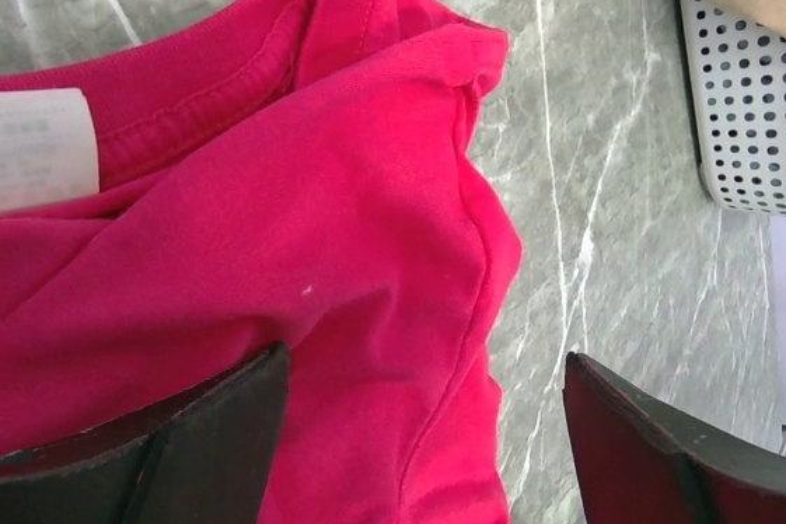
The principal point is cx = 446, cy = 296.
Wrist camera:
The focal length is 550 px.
I'm trying to figure out where the white label is compared to the tips of the gripper fingers. Can you give me x, y, z in centimetres? The axes follow the camera: x right, y up, z backward.
(-7.0, 4.8, 4.5)
